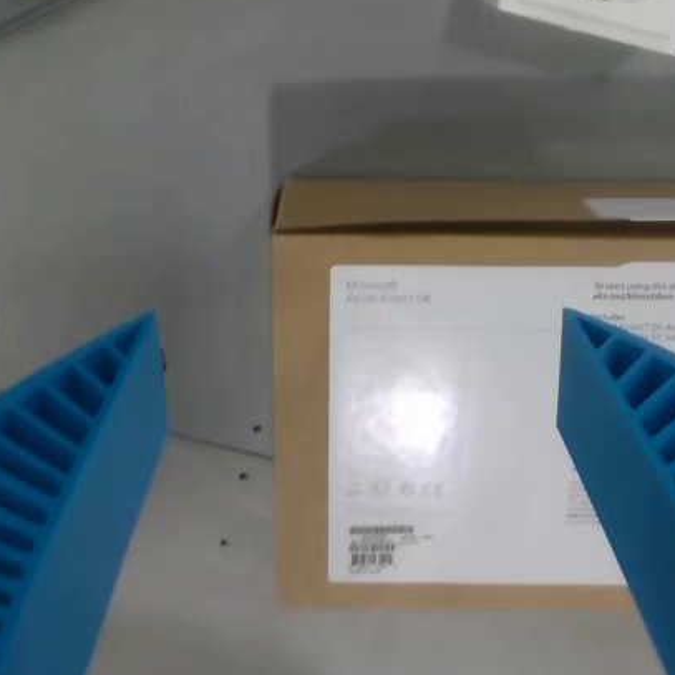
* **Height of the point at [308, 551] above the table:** 0.063 m.
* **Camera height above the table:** 0.370 m.
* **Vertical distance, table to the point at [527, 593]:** 0.065 m.
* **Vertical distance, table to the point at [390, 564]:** 0.063 m.
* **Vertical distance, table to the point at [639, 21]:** 0.049 m.
